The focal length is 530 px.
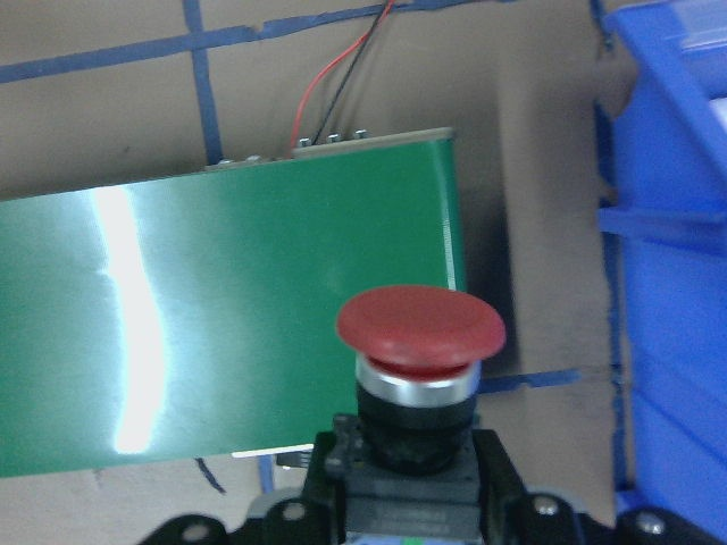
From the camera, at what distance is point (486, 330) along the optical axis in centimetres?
13.0

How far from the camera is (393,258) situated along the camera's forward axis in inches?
10.82

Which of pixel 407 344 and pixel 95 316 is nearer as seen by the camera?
pixel 407 344

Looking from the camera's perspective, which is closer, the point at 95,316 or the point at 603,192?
the point at 95,316

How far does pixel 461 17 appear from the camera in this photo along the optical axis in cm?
32.1

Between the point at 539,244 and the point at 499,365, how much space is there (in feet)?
0.276

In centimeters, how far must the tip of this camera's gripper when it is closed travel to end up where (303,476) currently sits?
23.3

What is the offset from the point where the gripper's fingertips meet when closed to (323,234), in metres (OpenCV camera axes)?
(-0.035, -0.078, 0.114)

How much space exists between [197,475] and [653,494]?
306mm

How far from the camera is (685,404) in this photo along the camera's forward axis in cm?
28.3

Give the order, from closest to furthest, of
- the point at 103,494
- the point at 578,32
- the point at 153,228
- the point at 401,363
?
the point at 401,363 < the point at 153,228 < the point at 578,32 < the point at 103,494

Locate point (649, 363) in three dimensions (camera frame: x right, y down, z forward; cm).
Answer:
(16.9, 5.8, 31.9)

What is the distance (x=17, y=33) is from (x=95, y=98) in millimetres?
63

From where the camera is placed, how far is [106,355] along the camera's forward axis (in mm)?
283

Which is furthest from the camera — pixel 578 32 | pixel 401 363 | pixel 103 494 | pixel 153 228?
pixel 103 494

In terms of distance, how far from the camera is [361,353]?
133 millimetres

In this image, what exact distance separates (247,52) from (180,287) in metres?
0.155

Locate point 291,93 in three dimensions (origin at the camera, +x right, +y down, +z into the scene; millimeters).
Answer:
(-50, -111, 331)

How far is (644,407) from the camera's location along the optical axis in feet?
1.094

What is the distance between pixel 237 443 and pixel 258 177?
5.69 inches

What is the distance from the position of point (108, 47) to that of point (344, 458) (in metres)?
0.317

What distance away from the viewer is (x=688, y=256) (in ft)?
0.870

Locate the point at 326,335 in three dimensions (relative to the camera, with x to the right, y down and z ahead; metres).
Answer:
(-0.024, 0.036, 0.282)

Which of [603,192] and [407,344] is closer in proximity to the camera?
[407,344]

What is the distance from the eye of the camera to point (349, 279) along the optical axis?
0.909 ft

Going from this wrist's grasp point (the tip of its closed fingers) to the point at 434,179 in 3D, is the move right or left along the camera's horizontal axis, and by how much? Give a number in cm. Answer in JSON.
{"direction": "right", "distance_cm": 2.2}

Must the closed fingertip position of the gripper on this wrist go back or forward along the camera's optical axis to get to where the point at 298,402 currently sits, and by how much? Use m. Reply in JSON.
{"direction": "forward", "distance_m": 0.127}
